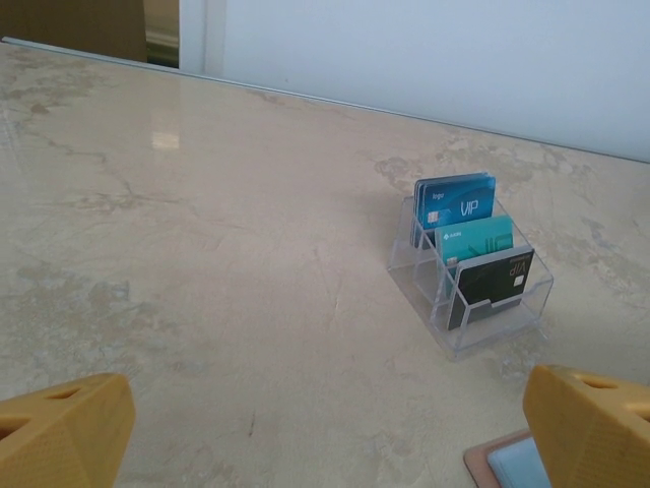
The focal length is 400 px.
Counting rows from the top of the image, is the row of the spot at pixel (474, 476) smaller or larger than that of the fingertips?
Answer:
Larger
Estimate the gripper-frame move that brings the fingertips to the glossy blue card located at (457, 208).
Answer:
11.5 cm to the right, then 5.2 cm down, then 25.0 cm forward
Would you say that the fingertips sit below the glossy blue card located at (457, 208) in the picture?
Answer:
Yes
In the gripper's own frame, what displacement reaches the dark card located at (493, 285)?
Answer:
13.5 cm to the right, then 9.7 cm down, then 19.8 cm forward
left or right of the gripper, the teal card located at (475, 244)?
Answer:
Right
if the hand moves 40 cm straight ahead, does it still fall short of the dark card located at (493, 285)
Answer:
No
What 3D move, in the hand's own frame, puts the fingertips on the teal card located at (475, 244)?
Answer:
12.5 cm to the right, then 7.3 cm down, then 22.3 cm forward
